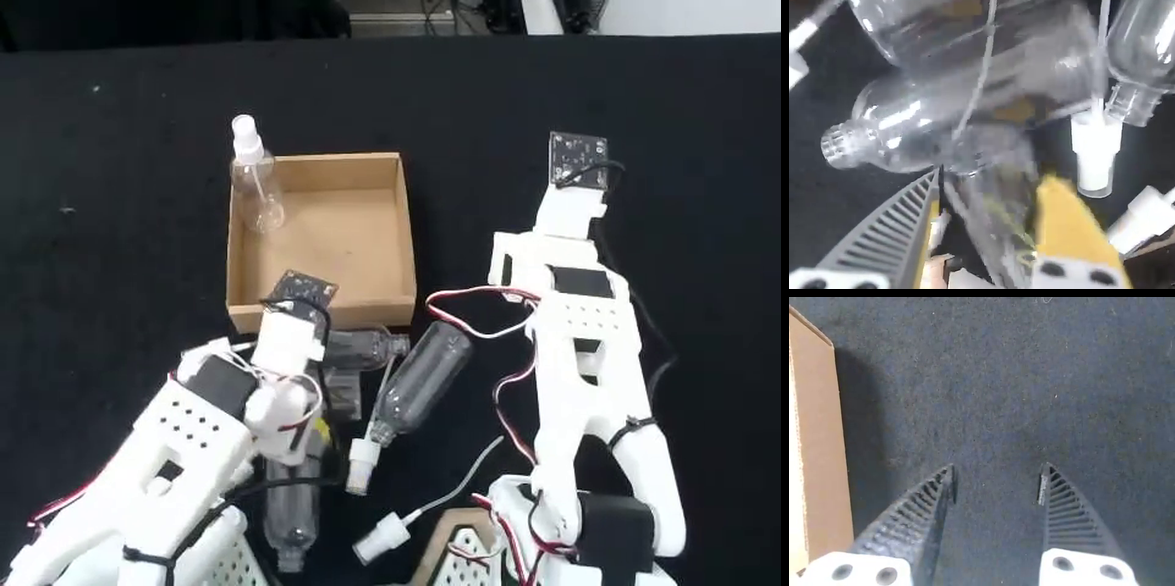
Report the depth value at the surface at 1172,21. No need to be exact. The surface at 1172,21 sits about 110 millimetres away.
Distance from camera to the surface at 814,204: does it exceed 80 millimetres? yes
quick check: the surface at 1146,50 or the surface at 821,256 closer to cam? the surface at 1146,50
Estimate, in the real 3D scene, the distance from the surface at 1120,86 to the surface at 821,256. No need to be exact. Estimated: 191 millimetres.
